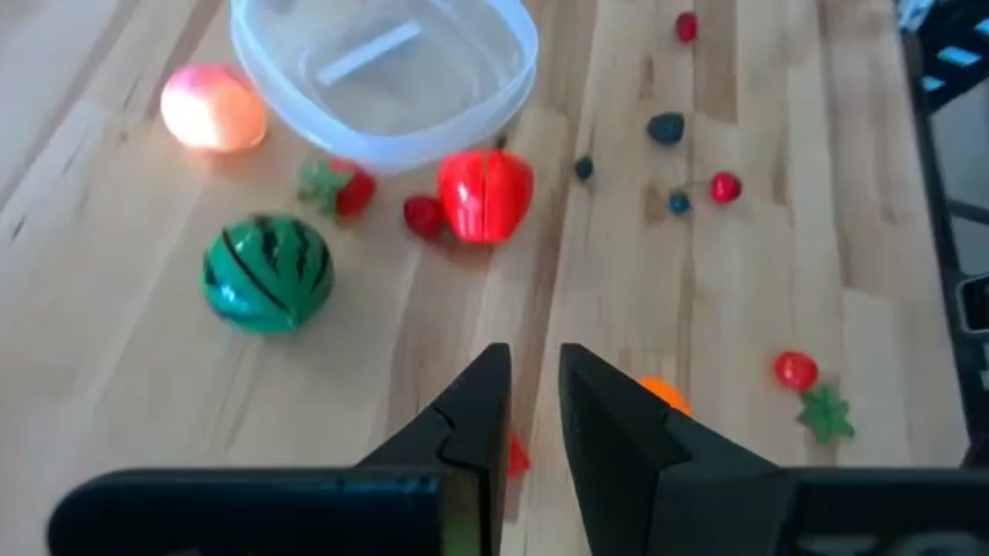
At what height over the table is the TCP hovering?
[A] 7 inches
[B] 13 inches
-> A
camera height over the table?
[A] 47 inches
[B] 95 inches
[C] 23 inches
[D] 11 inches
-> D
